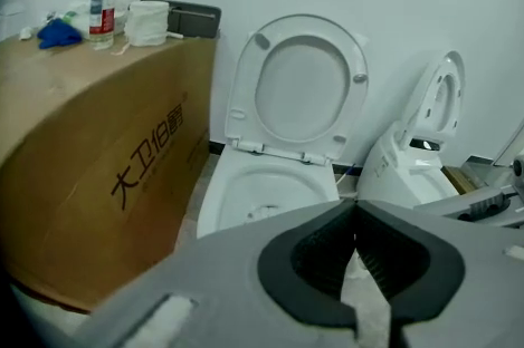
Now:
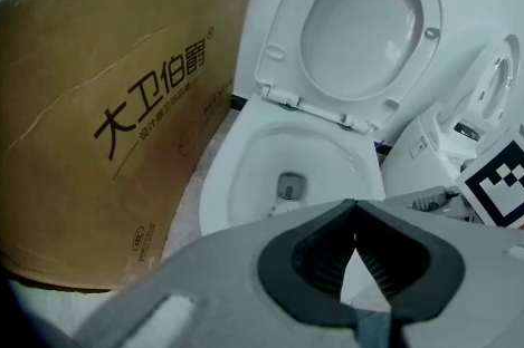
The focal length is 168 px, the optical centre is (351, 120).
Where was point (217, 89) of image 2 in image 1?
[195, 140]
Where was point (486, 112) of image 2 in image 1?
[440, 124]
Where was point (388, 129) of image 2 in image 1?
[354, 154]
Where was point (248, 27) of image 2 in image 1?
[216, 82]
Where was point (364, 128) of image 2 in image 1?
[322, 161]
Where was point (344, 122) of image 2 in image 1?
[303, 158]
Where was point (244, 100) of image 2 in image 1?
[220, 145]
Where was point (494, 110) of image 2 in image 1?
[447, 121]
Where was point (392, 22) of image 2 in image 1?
[325, 77]
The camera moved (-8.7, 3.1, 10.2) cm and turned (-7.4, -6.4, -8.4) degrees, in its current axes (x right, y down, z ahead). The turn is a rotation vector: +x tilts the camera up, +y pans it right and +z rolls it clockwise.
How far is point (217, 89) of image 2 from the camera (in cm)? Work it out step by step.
Match in image 1: (195, 140)
Lens distortion: too large to triangulate
Depth ≈ 51.9 cm
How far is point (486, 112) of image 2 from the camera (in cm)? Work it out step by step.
Match in image 1: (440, 124)
Lens distortion: too large to triangulate
Depth ≈ 72.8 cm
